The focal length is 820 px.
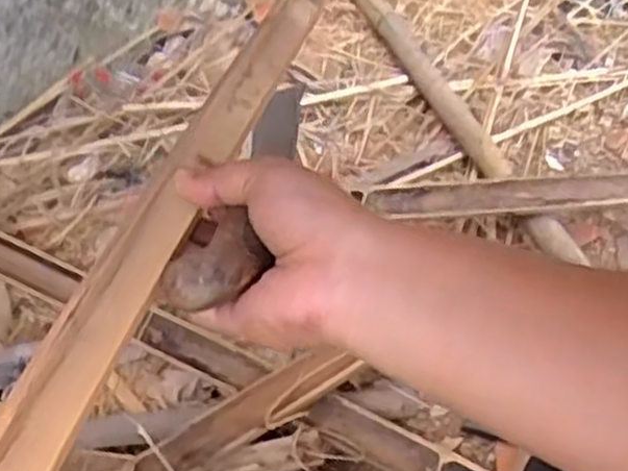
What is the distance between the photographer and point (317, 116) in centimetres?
140.0

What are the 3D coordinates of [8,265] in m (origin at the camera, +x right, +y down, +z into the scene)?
(-0.378, 0.043, 1.099)

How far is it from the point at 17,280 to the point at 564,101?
0.91 m

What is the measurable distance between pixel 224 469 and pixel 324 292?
542mm

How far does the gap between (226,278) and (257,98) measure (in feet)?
0.59

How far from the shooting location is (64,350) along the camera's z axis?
0.35m

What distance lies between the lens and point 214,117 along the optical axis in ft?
1.63

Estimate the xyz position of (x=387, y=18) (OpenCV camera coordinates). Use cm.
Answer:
(14.7, -40.3, 159.0)

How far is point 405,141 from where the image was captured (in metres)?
1.36

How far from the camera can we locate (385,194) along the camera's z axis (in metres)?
1.11

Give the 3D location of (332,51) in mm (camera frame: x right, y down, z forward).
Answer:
(42, -324, 1521)

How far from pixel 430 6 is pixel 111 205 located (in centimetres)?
71.5

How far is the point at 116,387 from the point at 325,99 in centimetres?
63.0

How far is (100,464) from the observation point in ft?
2.97

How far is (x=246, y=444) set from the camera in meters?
0.86

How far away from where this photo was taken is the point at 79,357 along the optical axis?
36.1 centimetres

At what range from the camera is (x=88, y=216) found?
123.6 cm

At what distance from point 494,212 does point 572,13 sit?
64.0cm
